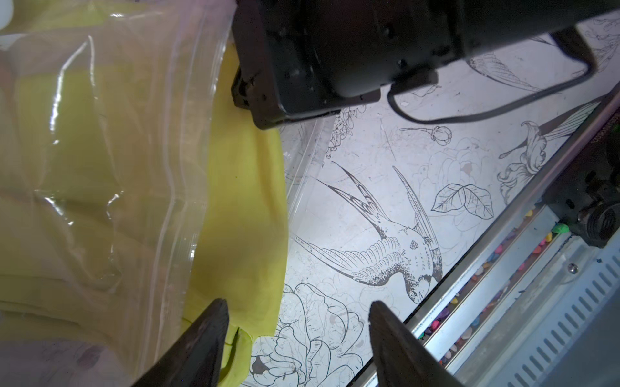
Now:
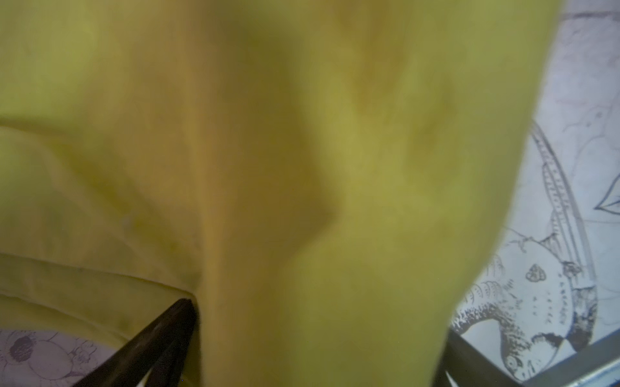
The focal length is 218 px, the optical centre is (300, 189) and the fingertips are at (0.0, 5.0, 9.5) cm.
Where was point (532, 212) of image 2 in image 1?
[407, 214]
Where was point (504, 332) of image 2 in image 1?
[405, 278]
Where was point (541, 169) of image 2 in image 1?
[407, 194]
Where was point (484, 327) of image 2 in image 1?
[395, 277]
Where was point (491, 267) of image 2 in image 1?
[393, 244]
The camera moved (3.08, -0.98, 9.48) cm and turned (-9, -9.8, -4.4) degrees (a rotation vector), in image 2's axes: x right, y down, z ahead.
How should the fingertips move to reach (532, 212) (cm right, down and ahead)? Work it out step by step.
Match in image 1: (407, 214)
Lens distortion: small
With the camera's turn undone = (407, 214) rotated by (9, 9.8, 4.4) degrees = (456, 191)
Disparity in x = 456 - 532 = -76 px
Pixels from centre = 456 - 300 = 156 px
Depth = (focal length · move right - pixels from centre · move ahead) / disparity = (218 · 3.08 - 156 · 9.48) / (-76) = (671.44 - 1478.88) / (-76) = -807.44 / (-76) = 10.6 cm
Right of the camera ≈ 11.4 cm
Down from the camera ≈ 1.0 cm
From the fingertips = (right, down, depth) - fingertips = (11.4, 1.0, 10.6) - (0.0, 5.0, 9.5) = (11.4, -4.0, 1.1) cm
Would the fingertips close on that exact spot? no
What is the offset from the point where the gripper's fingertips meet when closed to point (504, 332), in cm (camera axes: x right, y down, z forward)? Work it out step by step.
Match in image 1: (405, 278)
Lens distortion: small
With the camera's turn undone = (405, 278) rotated by (9, 9.8, 4.4) degrees = (441, 256)
Disparity in y = 256 - 332 = -76 px
Pixels from centre = 256 - 189 = 67 px
Depth = (focal length · move down - pixels from centre · move ahead) / disparity = (218 · (-0.98) - 67 · 9.48) / (-76) = (-213.64 - 635.16) / (-76) = -848.8 / (-76) = 11.2 cm
Right of the camera ≈ 10.6 cm
Down from the camera ≈ 6.9 cm
From the fingertips = (right, down, depth) - fingertips = (10.6, 6.9, 11.2) - (0.0, 5.0, 9.5) = (10.6, 1.9, 1.7) cm
Would the fingertips close on that exact spot? no
